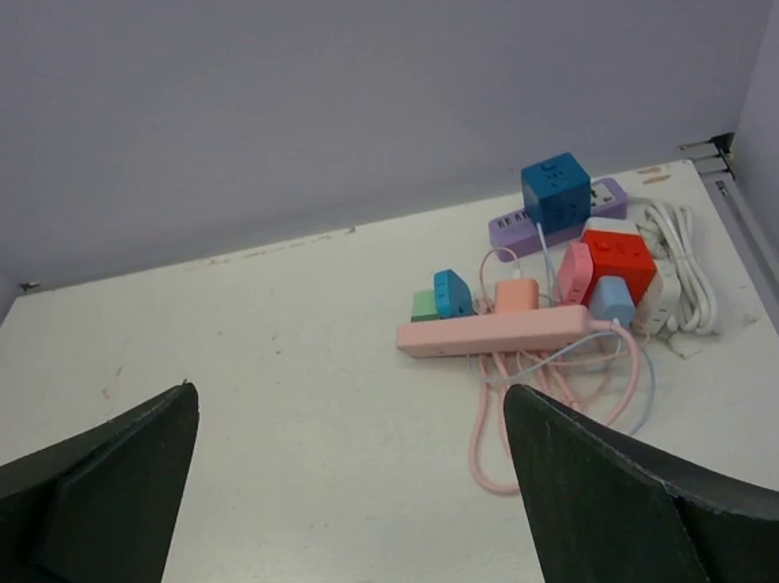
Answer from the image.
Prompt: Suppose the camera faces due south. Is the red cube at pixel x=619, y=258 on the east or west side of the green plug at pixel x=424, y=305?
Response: West

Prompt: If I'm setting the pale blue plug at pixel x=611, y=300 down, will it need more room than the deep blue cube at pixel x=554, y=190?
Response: No

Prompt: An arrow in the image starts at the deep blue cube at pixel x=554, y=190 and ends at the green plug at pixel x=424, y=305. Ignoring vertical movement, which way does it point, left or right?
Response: Left

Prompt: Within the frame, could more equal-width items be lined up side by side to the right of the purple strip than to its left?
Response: No

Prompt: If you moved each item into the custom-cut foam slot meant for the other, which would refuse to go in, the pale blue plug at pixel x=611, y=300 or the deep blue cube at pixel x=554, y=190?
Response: The deep blue cube

